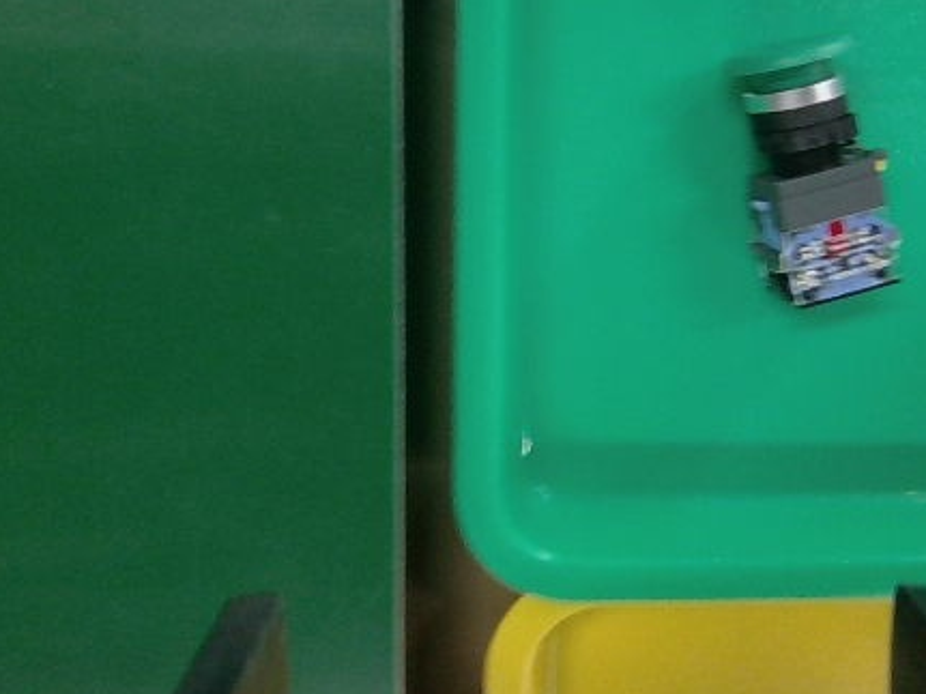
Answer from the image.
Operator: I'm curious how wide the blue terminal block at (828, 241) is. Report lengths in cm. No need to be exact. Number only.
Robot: 4
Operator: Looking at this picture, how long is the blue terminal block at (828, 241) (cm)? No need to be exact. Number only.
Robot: 7
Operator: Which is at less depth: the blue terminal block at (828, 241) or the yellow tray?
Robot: blue terminal block
